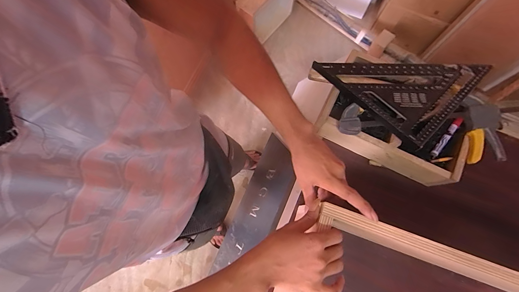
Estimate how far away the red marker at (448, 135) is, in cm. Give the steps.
Edges: (461, 117), (431, 158)
Real size across the view ≈ 11.9 cm
Size in the image = √((461 - 431)² + (158 - 117)²) = 51 px
Focal length ≈ 260 px
Depth = focal length × real size / size in the image = 260 × 11.9 / 51 = 60.7 cm
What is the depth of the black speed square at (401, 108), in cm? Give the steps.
Edges: (311, 67), (490, 69)
Real size across the view ≈ 42.8 cm
Size in the image = √((490 - 311)² + (69 - 67)²) = 179 px
Depth = focal length × real size / size in the image = 260 × 42.8 / 179 = 62.2 cm
